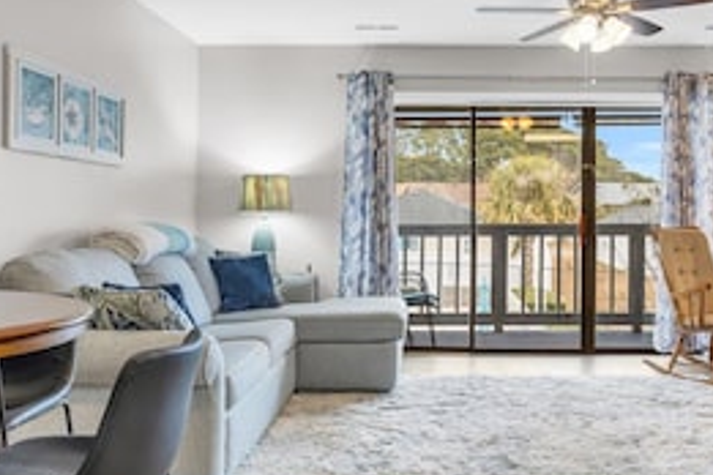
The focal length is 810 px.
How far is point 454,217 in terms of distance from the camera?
6.81 m

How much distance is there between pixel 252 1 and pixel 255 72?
4.40 ft

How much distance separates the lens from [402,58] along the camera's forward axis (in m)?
6.29

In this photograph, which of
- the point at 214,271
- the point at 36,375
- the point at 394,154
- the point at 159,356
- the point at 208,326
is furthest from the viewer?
the point at 394,154

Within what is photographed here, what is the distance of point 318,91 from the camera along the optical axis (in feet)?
20.8

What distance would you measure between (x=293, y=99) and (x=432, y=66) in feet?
3.68

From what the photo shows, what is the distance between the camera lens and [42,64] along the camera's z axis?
387cm

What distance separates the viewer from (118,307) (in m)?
3.32

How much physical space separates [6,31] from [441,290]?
4.34m

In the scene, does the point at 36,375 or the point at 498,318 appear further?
the point at 498,318

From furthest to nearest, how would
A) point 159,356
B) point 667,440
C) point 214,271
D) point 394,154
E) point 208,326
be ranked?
point 394,154 > point 214,271 > point 208,326 > point 667,440 > point 159,356

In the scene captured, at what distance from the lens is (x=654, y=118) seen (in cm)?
643

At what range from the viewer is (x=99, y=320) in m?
3.28

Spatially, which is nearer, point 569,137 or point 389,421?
point 389,421

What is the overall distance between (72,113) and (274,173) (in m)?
2.33

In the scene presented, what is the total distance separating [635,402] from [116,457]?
3696 millimetres

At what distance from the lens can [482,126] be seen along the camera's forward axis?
651 centimetres

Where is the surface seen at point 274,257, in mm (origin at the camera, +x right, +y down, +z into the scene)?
(-595, 148, 6161)

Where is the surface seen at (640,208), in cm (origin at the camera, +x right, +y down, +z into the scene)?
(242, -25, 668)

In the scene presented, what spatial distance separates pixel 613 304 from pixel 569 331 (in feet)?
1.52

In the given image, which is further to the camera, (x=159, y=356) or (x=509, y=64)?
(x=509, y=64)

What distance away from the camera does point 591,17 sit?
4.19 m

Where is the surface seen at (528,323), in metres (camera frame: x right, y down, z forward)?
(1.51, 0.74, 6.92)
